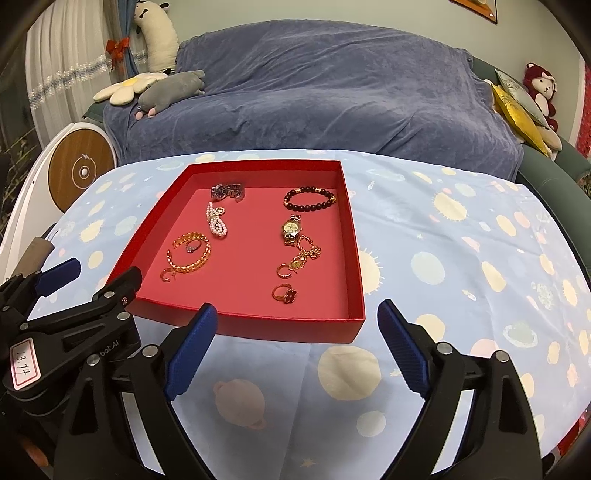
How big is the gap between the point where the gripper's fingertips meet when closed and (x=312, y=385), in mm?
86

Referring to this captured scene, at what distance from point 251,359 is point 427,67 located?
1.585 m

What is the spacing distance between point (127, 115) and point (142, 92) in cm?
15.2

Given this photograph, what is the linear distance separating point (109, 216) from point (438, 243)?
0.551 meters

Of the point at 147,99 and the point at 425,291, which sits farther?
the point at 147,99

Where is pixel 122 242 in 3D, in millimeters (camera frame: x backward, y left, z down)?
(-276, 268, 4)

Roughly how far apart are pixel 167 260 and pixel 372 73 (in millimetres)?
1276

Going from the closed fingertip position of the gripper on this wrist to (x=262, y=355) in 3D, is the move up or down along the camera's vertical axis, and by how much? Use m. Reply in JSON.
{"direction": "down", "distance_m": 0.063}

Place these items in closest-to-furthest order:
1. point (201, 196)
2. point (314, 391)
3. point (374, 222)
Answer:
point (314, 391), point (374, 222), point (201, 196)

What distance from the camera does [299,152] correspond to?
1.447 feet

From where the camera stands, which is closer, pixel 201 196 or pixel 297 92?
pixel 201 196

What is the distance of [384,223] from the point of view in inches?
11.32

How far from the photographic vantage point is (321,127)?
0.802m

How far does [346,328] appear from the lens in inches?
6.20

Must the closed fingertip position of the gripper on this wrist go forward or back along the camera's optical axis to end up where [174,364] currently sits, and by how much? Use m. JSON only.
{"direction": "back", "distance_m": 0.065}

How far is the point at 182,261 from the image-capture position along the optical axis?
0.250 metres

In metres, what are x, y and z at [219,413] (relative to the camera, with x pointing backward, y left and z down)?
(-0.136, 0.061, 0.140)

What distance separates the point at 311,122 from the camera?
2.616ft

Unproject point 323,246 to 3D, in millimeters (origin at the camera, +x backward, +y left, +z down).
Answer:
(-261, -31, 8)

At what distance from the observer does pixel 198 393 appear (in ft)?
0.482

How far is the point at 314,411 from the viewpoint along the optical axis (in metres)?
0.140

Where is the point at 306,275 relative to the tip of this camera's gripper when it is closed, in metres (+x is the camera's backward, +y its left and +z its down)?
(-0.105, -0.009, 0.001)

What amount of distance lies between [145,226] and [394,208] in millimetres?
335

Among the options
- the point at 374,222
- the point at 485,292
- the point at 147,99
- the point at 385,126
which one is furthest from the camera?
the point at 147,99

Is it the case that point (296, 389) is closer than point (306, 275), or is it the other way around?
point (296, 389)

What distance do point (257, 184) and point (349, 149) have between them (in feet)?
1.998

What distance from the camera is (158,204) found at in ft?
0.844
